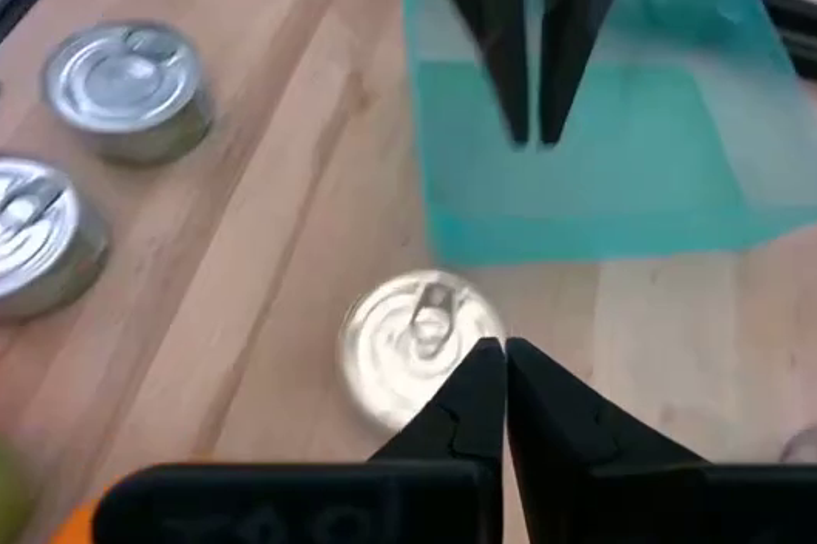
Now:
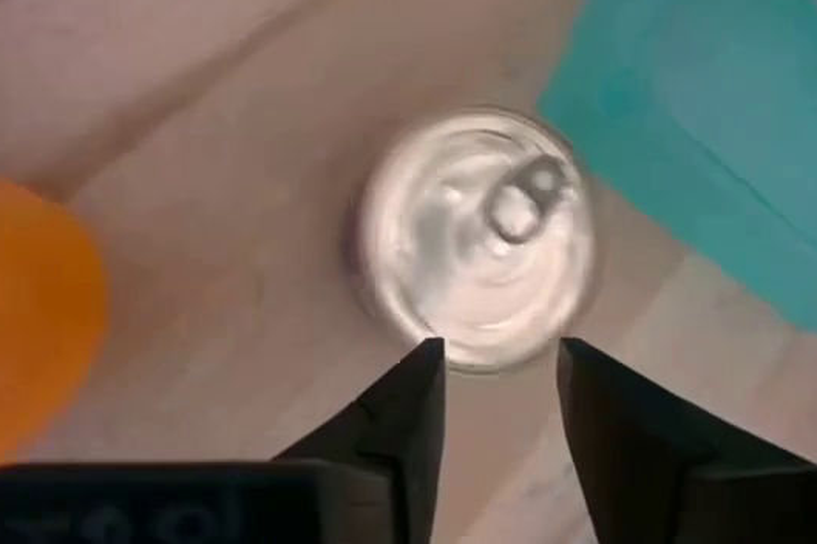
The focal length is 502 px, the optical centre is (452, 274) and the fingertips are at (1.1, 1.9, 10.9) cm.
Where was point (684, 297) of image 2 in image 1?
[618, 293]
